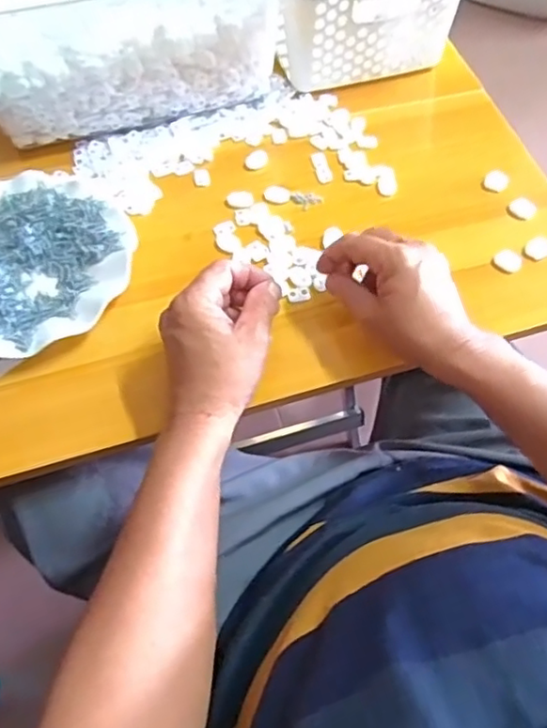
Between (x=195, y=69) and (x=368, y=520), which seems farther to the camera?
(x=195, y=69)

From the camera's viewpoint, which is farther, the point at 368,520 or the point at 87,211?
the point at 87,211

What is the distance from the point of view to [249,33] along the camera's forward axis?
541 millimetres

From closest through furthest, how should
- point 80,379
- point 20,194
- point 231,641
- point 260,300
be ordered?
point 231,641 → point 260,300 → point 80,379 → point 20,194

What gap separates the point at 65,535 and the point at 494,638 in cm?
33.9

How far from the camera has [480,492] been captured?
1.402 ft

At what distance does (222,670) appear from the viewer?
38.0cm

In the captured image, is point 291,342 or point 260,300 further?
point 291,342

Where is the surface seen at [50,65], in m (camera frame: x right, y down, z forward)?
(-0.184, -0.250, 0.523)

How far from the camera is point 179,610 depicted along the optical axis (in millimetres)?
344

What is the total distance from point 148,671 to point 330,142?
492mm

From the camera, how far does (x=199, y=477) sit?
380mm

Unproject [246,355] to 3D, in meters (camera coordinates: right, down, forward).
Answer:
(-0.017, -0.005, 0.408)

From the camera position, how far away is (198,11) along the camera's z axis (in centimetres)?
58.1

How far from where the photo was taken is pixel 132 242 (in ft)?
1.68

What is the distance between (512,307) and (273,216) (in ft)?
0.77

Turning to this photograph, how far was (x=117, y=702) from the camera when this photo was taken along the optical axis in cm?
30.4

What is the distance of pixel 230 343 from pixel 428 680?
0.23m

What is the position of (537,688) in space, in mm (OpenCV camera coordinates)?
(118, 145, 251)

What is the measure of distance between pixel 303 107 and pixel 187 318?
0.33 metres

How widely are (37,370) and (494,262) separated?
39.7 centimetres

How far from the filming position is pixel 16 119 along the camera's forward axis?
551 mm

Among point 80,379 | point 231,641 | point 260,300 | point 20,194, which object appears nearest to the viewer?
point 231,641
